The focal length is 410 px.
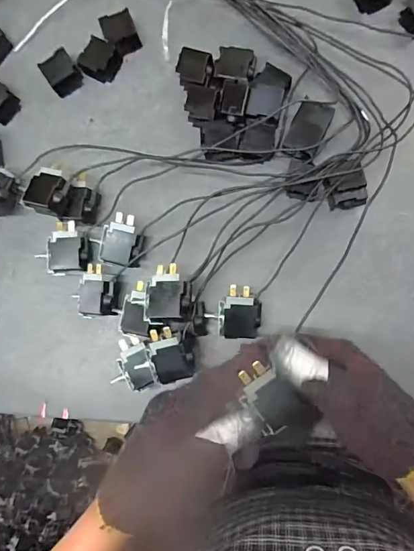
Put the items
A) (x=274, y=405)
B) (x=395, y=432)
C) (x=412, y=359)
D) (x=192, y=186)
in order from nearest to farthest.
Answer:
(x=395, y=432), (x=274, y=405), (x=412, y=359), (x=192, y=186)

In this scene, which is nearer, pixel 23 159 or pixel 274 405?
pixel 274 405

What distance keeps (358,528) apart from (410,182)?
1.184ft

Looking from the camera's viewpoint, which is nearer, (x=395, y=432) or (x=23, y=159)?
(x=395, y=432)

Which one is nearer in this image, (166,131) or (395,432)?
(395,432)

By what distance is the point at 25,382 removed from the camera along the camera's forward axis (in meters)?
0.493

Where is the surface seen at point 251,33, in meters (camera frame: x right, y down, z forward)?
(0.055, -0.286, 0.503)

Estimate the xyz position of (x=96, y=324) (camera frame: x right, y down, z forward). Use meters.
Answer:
(-0.126, 0.057, 0.486)

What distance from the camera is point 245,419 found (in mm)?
321

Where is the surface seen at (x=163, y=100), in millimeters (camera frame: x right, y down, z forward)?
(-51, -209, 514)

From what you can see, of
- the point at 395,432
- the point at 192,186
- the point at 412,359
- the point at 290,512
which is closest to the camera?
the point at 395,432

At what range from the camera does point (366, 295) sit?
45.4 centimetres

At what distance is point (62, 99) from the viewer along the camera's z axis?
0.527 metres

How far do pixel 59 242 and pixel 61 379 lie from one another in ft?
0.515

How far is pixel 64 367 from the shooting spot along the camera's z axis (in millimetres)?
487

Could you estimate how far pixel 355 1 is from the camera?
0.492 meters

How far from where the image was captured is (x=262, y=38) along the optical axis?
49.9 centimetres

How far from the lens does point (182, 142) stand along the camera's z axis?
0.503m

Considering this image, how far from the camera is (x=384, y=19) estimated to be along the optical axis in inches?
19.39

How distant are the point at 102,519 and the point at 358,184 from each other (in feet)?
1.288

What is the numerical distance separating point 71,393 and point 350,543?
336 mm

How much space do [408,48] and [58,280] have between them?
0.488m

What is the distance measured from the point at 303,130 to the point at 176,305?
0.240 m
